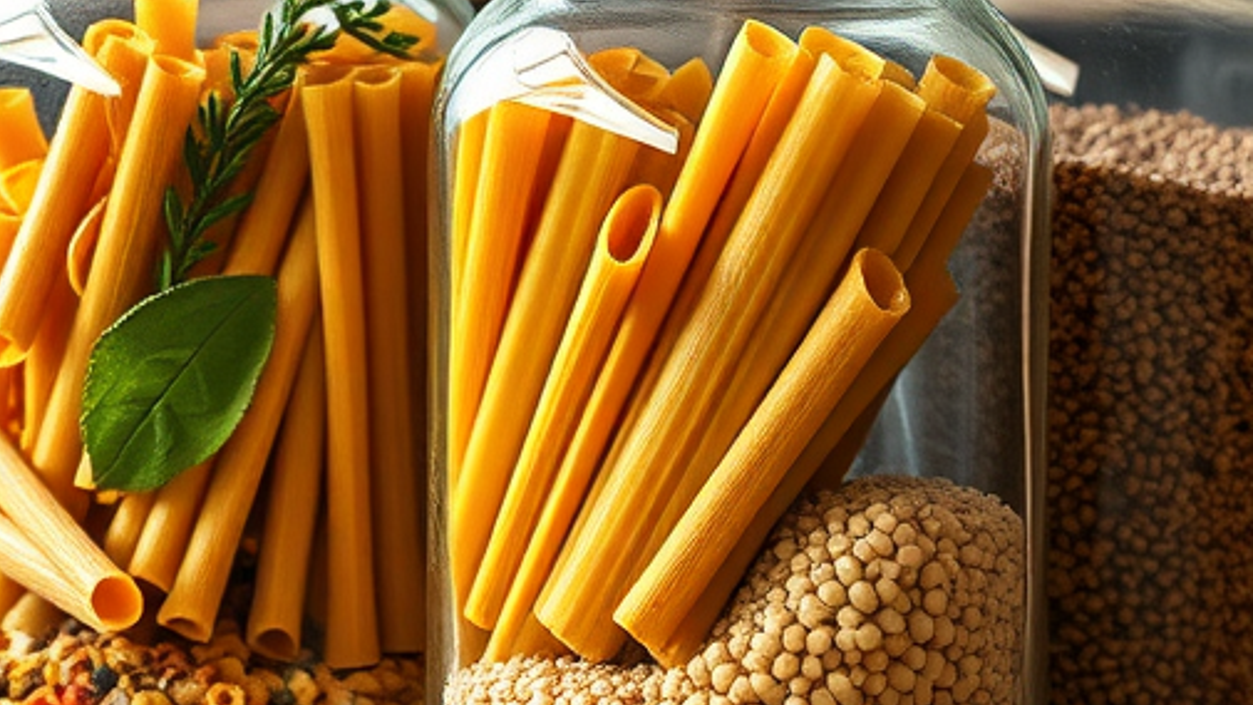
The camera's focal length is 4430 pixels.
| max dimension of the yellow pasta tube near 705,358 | 102 mm |
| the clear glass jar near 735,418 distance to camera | 708 mm |
